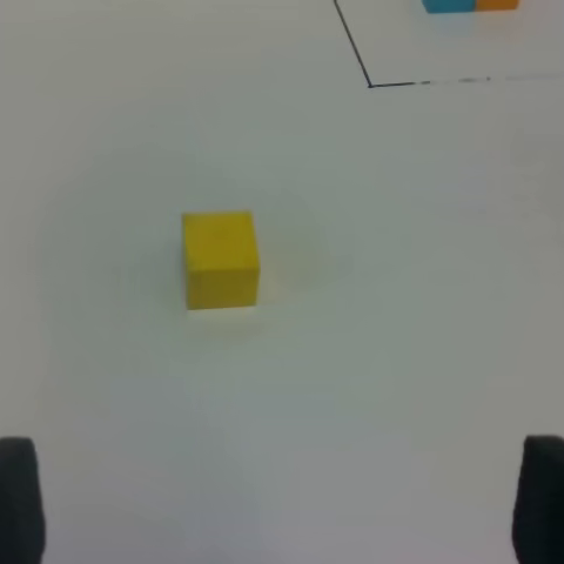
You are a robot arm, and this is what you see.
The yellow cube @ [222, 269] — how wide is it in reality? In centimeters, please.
About 3.8 cm, judging by the image.
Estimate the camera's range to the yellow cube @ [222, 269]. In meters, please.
Close to 0.375 m.
